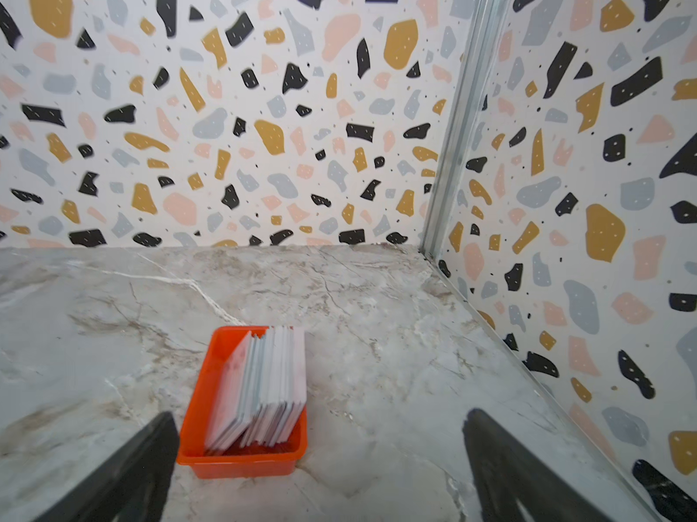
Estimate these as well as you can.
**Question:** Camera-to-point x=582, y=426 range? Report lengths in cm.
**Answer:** 37.0

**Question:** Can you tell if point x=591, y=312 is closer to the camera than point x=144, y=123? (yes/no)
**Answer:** Yes

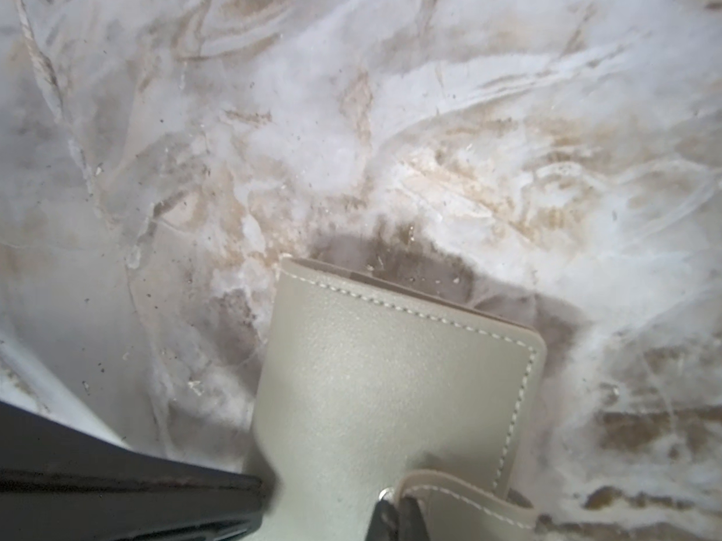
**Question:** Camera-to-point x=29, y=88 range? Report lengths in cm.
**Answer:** 18.0

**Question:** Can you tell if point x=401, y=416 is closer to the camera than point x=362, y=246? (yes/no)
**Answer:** Yes

